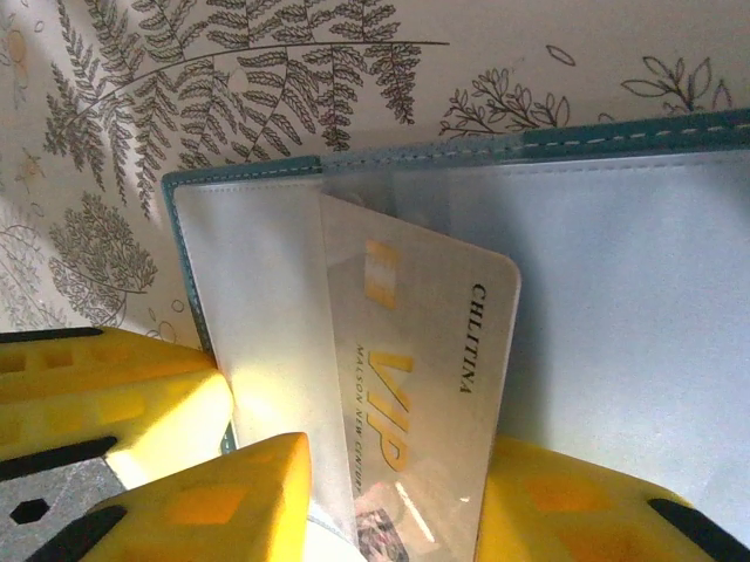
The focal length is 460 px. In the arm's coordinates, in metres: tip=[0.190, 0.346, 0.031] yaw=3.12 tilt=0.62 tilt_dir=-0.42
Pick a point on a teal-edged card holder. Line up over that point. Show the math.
Teal-edged card holder: pixel (609, 293)
Going straight down, the gripper lands at: (388, 450)
Error right in the image ~ 0.037 m
Error up in the image ~ 0.036 m
Image right, in the arm's axes = (cos(yaw), sin(yaw)) = (cos(3.12), sin(3.12)) = (-1.000, 0.022)
Image up, in the arm's axes = (-sin(yaw), cos(yaw)) = (-0.022, -1.000)
Move = error right * image right + error up * image up = 0.037 * (-1.000, 0.022) + 0.036 * (-0.022, -1.000) = (-0.038, -0.035) m
New position = tip + move = (0.190, 0.346) + (-0.038, -0.035) = (0.152, 0.311) m
Length of the move = sqrt((-0.038)**2 + (-0.035)**2) = 0.052 m
Lined up before the move (within 0.02 m)? 0.052 >= 0.02, so no
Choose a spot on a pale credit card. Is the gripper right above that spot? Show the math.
Pale credit card: pixel (434, 351)
Going straight down, the gripper lands at: (388, 450)
Error right in the image ~ 0.011 m
Error up in the image ~ 0.025 m
Image right, in the arm's axes = (cos(yaw), sin(yaw)) = (cos(3.12), sin(3.12)) = (-1.000, 0.022)
Image up, in the arm's axes = (-sin(yaw), cos(yaw)) = (-0.022, -1.000)
Move = error right * image right + error up * image up = 0.011 * (-1.000, 0.022) + 0.025 * (-0.022, -1.000) = (-0.012, -0.025) m
New position = tip + move = (0.190, 0.346) + (-0.012, -0.025) = (0.178, 0.321) m
Length of the move = sqrt((-0.012)**2 + (-0.025)**2) = 0.028 m
Lined up (within 0.02 m)? 0.028 >= 0.02, so no
